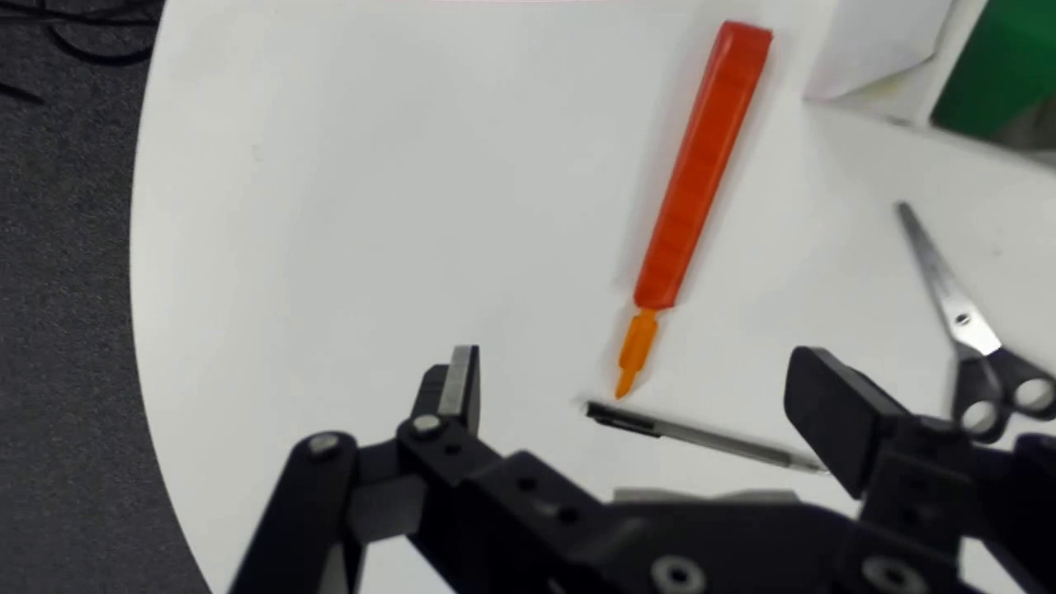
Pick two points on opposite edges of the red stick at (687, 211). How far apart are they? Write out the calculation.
Physical size: about 2.2 cm
Opposite edges: (662, 203), (706, 218)
Apparent size = sqrt((706 - 662)^2 + (218 - 203)^2) = 46 px
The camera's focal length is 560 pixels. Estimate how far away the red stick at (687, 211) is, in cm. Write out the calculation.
Distance from the camera = focal length * physical size / apparent size = 560 * 2.2 / 46 = 26.8 cm
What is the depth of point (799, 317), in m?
0.29
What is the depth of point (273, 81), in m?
0.28
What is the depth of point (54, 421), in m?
1.40
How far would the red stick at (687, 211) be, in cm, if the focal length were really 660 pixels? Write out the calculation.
Distance from the camera = focal length * physical size / apparent size = 660 * 2.2 / 46 = 31.6 cm
